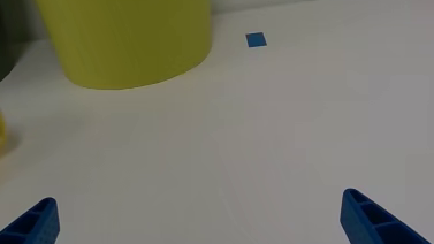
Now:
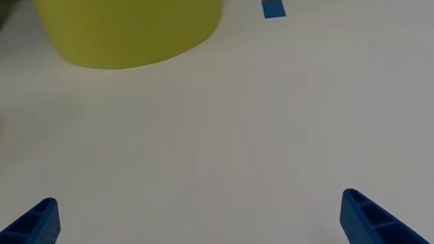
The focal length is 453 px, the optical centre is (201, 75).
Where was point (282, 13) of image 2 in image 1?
[264, 43]
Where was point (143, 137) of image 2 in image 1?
[146, 137]
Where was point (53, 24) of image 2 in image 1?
[67, 52]
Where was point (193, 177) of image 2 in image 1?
[189, 164]
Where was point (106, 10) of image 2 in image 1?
[114, 37]
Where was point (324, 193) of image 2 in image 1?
[296, 170]
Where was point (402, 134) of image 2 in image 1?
[361, 126]
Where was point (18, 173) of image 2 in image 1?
[40, 167]
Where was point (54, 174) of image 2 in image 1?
[71, 166]
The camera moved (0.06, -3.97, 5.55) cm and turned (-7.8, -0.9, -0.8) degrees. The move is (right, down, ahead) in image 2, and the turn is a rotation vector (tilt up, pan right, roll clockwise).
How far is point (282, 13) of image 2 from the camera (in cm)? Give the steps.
In image 1: (264, 43)
Lens distortion: small
With the camera's turn undone = (264, 43) rotated by (7.8, 0.9, 0.8) degrees = (273, -19)
Shift in y = -19 - 13 = -32 px
Pixels from centre = -19 - 75 = -94 px
Depth = (focal length × move down - pixels from centre × move ahead) / shift = (453 × (-3.97) - (-94) × 5.55) / (-32) = (-1798.41 - (-521.7)) / (-32) = -1276.71 / (-32) = 39.9 cm
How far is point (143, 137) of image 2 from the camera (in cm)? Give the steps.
In image 1: (146, 137)
Lens distortion: small
With the camera's turn undone = (146, 137) rotated by (7.8, 0.9, 0.8) degrees = (153, 74)
Shift in y = 74 - 137 = -63 px
Pixels from centre = 74 - 75 = -1 px
Depth = (focal length × move down - pixels from centre × move ahead) / shift = (453 × (-3.97) - (-1) × 5.55) / (-63) = (-1798.41 - (-5.55)) / (-63) = -1792.86 / (-63) = 28.5 cm
